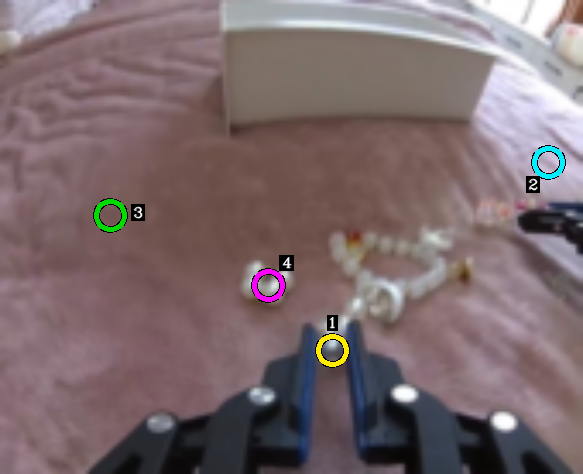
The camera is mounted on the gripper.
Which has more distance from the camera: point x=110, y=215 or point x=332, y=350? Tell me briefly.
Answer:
Between point x=332, y=350 and point x=110, y=215, the greater distance from the camera belongs to point x=110, y=215.
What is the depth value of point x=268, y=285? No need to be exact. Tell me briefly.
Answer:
Point x=268, y=285 appears at a camera distance of 6 in.
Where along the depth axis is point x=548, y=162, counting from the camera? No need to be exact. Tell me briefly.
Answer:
Relative to the camera, point x=548, y=162 sits at a depth of 12 in.
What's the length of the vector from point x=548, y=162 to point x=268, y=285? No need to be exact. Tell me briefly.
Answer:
Point x=548, y=162 and point x=268, y=285 sit about 14 in from each other.
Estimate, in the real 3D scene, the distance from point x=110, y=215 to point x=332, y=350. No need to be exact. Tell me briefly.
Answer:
Measured point to point, point x=110, y=215 and point x=332, y=350 are 7 in apart.
